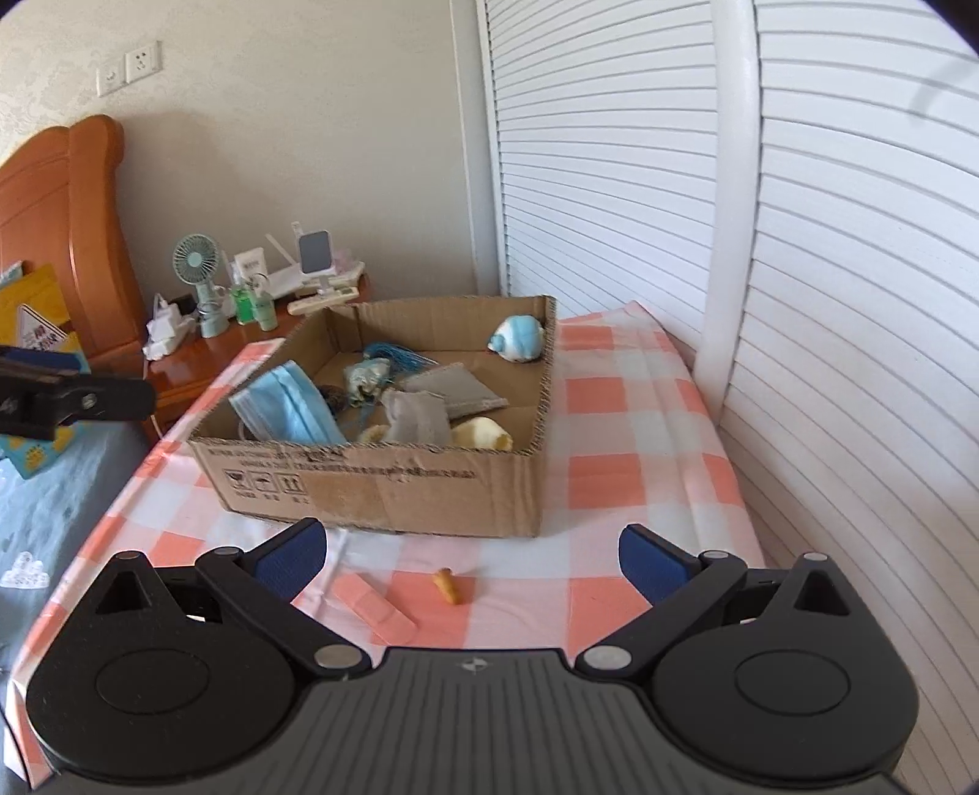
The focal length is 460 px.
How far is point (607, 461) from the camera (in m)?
0.337
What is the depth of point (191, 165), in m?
0.770
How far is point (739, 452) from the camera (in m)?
0.395
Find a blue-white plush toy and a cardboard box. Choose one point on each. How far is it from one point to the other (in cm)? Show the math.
Blue-white plush toy: at (518, 340), depth ≈ 42.4 cm
Cardboard box: at (372, 487), depth ≈ 27.6 cm
Offset across the image ≈ 15.7 cm
Depth offset = 42.4 − 27.6 = 14.8 cm
Total distance = √(offset across the image² + depth offset²) = √(15.7² + 14.8²) = 21.6 cm
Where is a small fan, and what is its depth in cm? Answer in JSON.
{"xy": [195, 255], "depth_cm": 73.8}
